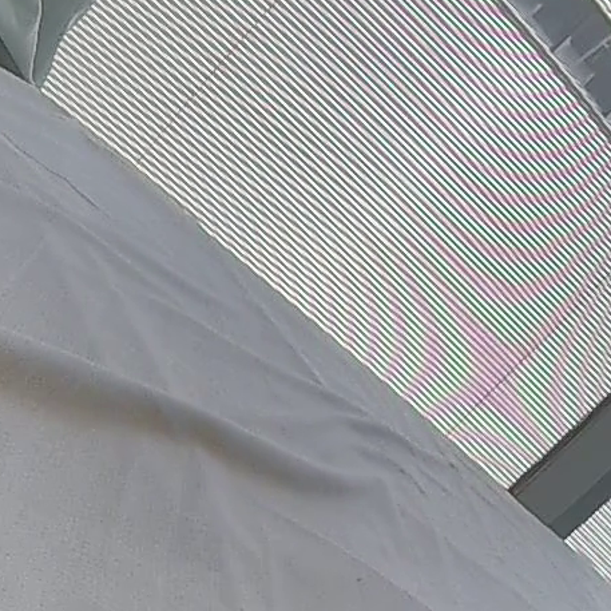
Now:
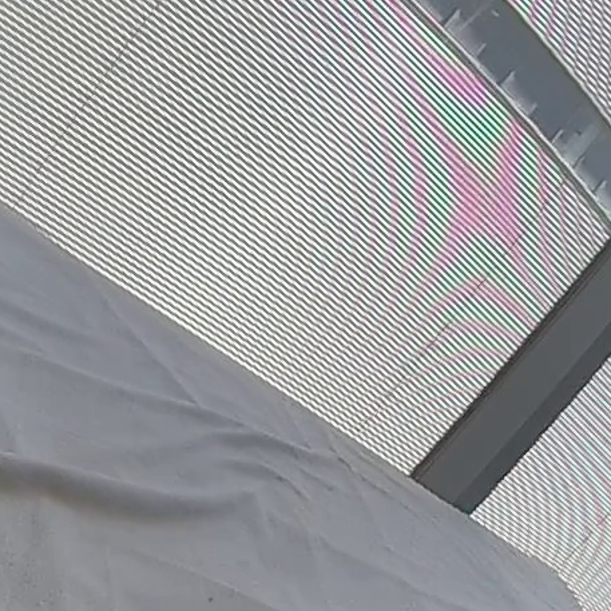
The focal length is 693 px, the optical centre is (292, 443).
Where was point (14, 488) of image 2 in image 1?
[169, 433]
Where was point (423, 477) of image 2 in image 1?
[519, 499]
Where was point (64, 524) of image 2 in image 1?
[219, 479]
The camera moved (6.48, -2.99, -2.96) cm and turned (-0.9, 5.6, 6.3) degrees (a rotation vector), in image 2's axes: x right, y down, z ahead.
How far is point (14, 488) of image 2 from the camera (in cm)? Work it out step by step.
In image 1: (169, 433)
Lens distortion: too large to triangulate
Depth by eye ≈ 41.2 cm
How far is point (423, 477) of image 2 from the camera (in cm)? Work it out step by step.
In image 1: (519, 499)
Lens distortion: too large to triangulate
Depth by eye ≈ 155.2 cm
